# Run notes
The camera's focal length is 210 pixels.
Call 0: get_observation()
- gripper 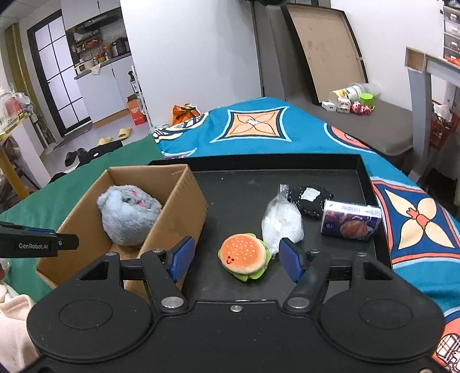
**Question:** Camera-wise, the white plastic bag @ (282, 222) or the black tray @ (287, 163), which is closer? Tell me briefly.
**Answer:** The white plastic bag, by the look of it.

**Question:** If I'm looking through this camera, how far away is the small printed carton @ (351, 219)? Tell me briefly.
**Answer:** Roughly 21.4 cm from the viewpoint.

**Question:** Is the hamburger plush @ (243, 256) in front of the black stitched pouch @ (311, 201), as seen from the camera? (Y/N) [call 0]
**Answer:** Y

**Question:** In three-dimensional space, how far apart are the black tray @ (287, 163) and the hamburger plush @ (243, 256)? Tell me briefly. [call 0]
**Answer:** 18.9 cm or so.

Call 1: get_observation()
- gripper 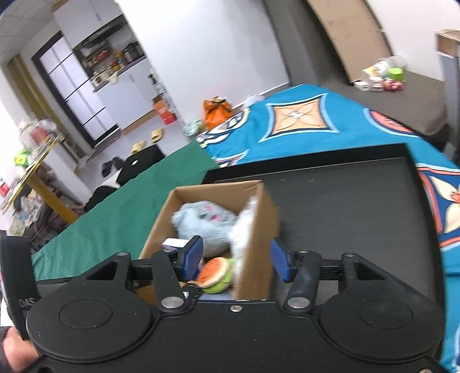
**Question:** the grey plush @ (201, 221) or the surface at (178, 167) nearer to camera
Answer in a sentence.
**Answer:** The grey plush @ (201, 221) is nearer.

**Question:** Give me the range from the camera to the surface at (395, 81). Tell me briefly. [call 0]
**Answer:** Close to 58.3 cm.

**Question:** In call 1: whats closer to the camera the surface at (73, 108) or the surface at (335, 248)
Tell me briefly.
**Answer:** Closer: the surface at (335, 248)

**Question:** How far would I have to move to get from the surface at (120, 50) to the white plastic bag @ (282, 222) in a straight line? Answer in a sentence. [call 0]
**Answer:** My estimate is 278.6 cm.

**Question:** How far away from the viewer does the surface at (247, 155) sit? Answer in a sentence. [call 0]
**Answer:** It's about 35.9 cm away.

